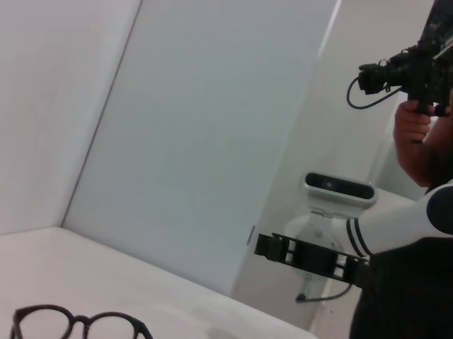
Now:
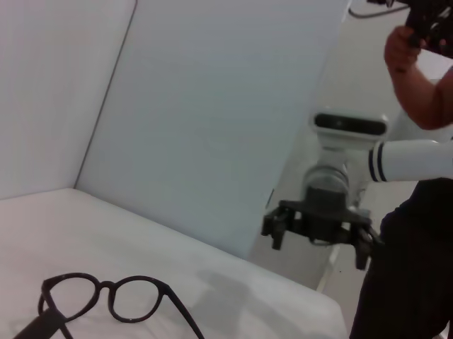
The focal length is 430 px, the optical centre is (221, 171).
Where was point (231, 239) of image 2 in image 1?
[213, 277]
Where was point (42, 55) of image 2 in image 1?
[31, 101]
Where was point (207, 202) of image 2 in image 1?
[189, 240]
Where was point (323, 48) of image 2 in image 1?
[298, 93]
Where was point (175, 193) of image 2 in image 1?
[159, 231]
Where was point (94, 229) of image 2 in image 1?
[76, 266]
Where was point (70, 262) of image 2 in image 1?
[48, 298]
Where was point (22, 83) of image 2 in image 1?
[10, 127]
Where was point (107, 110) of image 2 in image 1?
[94, 151]
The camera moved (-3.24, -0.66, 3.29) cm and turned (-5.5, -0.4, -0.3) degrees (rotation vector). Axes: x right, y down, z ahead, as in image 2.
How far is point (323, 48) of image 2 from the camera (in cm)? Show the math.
In image 1: (298, 93)
Lens distortion: small
Without the rotation = (298, 93) rotated by (5.5, 0.4, 0.3) degrees = (303, 50)
Parallax in x = 303 - 323 = -20 px
Pixels from centre = 303 - 221 = 82 px
Depth = (focal length * move right - pixels from centre * move ahead) / parallax = (430 * (-3.24) - 82 * 3.29) / (-20) = (-1393.2 - 269.78) / (-20) = -1662.98 / (-20) = 83.1 cm
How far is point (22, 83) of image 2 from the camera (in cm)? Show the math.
In image 1: (10, 127)
Lens distortion: small
Without the rotation = (10, 127) rotated by (5.5, 0.4, 0.3) degrees = (11, 84)
Parallax in x = 11 - 22 = -11 px
Pixels from centre = 11 - 221 = -210 px
Depth = (focal length * move right - pixels from centre * move ahead) / parallax = (430 * (-3.24) - (-210) * 3.29) / (-11) = (-1393.2 - (-690.9)) / (-11) = -702.3 / (-11) = 63.8 cm
